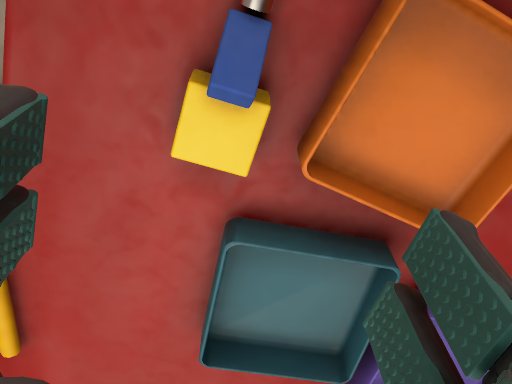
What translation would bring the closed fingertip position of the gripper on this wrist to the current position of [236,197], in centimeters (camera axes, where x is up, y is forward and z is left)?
(0.6, 18.6, 0.6)

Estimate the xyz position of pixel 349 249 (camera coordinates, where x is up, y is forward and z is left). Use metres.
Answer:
(-0.042, 0.319, -0.068)

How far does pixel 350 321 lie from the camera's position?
14.98 inches

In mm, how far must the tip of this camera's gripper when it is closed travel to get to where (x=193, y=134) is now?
140

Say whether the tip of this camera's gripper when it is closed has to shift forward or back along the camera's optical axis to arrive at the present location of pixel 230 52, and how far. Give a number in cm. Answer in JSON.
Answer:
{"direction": "forward", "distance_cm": 10.5}

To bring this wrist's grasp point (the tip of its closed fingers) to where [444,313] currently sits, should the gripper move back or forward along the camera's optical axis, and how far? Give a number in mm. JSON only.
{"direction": "back", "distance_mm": 20}

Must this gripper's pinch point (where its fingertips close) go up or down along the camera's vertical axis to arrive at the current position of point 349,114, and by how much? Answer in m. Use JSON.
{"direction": "up", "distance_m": 0.061}

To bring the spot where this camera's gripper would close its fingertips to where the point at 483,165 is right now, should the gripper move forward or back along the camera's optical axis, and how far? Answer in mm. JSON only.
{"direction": "forward", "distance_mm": 172}

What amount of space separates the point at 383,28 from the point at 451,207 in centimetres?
15.3

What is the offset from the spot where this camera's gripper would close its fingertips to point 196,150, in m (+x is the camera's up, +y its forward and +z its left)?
(0.036, 0.134, 0.028)

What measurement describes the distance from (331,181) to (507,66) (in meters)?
0.130

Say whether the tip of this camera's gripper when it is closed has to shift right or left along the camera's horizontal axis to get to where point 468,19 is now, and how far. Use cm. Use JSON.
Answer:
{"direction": "right", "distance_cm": 13.4}

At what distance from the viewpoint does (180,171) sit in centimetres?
31.0

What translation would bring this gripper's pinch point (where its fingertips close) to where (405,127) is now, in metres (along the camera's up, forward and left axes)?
(0.053, 0.158, -0.108)

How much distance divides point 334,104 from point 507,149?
13.0cm

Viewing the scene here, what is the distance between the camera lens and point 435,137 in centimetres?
29.8

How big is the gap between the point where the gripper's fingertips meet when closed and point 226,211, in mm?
192

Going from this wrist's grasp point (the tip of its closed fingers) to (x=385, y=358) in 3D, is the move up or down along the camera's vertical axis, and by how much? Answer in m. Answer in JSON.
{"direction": "down", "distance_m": 0.041}

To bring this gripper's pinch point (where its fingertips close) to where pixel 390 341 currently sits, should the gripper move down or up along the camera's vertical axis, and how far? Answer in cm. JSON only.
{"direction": "down", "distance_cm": 3.6}

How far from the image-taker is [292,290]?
363mm
